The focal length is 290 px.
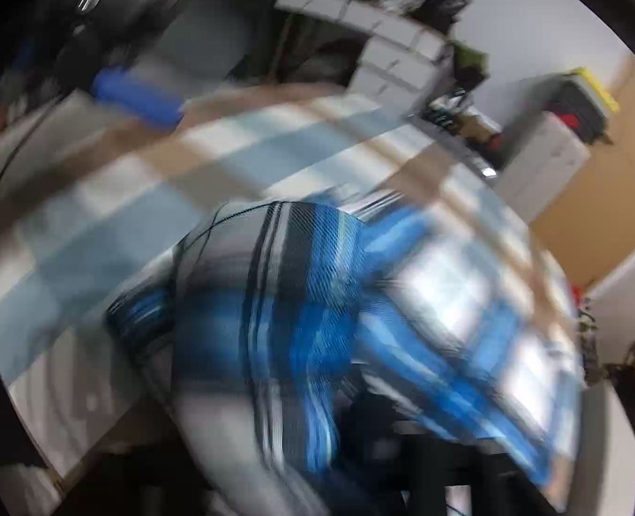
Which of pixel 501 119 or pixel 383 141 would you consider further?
pixel 501 119

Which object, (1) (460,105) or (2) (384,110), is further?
(1) (460,105)

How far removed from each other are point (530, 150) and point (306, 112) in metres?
1.129

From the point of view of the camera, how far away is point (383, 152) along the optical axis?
0.384 metres

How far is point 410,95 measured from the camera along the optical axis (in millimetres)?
1146

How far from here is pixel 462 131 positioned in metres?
1.010

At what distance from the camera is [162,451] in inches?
2.31

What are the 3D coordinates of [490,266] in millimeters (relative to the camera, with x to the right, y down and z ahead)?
(205, 4, 304)

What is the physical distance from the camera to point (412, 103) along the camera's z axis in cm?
116.1

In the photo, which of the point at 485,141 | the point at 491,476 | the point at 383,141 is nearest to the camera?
the point at 491,476

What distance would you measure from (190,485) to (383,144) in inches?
17.20

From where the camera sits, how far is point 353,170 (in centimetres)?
31.8

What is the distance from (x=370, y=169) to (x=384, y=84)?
3.714ft

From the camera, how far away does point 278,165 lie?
0.927ft

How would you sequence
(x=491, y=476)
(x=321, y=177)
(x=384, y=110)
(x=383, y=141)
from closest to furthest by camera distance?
(x=491, y=476) < (x=321, y=177) < (x=383, y=141) < (x=384, y=110)

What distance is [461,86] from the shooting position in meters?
1.147

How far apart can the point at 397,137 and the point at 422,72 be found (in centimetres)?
93.9

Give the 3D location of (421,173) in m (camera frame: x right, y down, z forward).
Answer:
(0.147, -0.124, 0.388)

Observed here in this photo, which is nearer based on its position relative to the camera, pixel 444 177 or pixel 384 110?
pixel 444 177

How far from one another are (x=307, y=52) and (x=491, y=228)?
59.30 inches

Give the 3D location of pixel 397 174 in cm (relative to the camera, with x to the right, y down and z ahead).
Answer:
(10.1, -10.8, 35.3)

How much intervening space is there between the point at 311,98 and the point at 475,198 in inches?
12.32

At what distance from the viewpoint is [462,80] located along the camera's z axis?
1.117 metres
